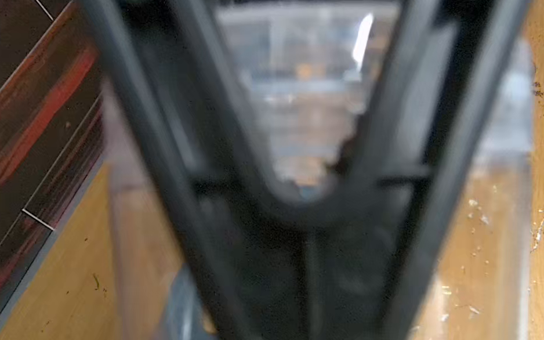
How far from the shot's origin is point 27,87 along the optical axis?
580mm

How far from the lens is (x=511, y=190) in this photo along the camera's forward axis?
0.184 ft

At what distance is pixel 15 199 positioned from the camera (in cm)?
57.0

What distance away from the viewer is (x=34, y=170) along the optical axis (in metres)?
0.590

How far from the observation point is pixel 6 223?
0.559 meters

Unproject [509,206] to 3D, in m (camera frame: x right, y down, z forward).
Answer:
(0.036, 0.005, 0.055)

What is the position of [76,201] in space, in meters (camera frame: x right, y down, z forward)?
(-0.295, 0.050, 0.639)

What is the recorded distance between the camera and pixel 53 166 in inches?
24.25

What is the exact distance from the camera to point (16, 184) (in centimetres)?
56.9

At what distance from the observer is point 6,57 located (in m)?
0.555

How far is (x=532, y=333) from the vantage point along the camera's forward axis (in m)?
0.326
